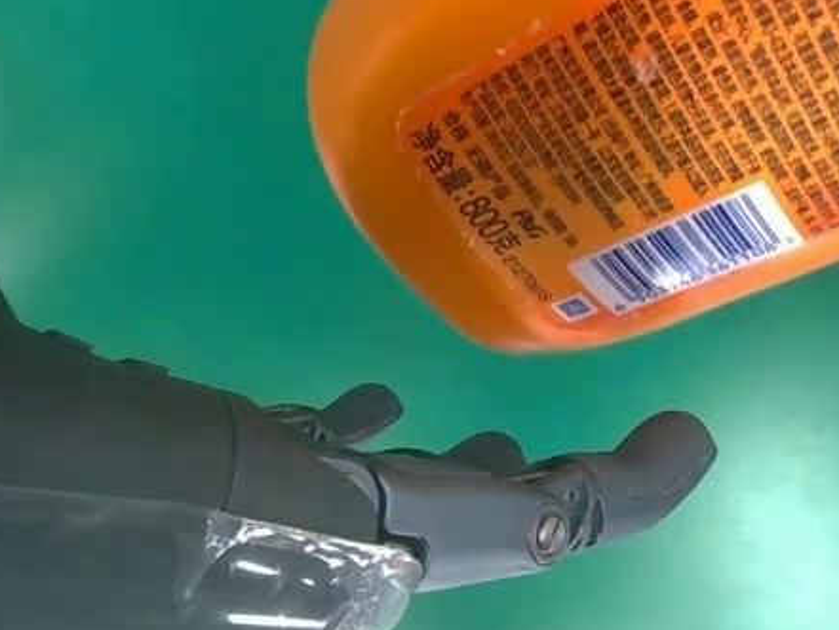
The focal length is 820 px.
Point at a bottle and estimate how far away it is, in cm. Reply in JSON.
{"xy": [750, 23], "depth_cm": 10.4}
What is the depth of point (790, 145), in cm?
11.4
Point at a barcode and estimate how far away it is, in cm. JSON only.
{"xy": [735, 233], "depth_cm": 12.6}
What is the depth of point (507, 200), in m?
0.128
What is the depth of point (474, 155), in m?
0.124
